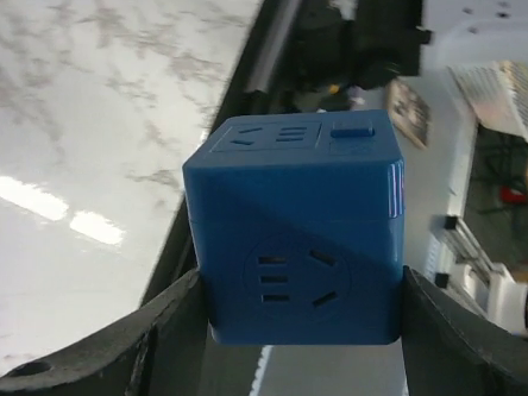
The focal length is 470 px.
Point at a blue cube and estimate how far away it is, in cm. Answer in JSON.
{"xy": [295, 199], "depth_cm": 12.2}
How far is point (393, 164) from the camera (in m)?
0.119
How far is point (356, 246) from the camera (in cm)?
12.7
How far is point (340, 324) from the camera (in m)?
0.137
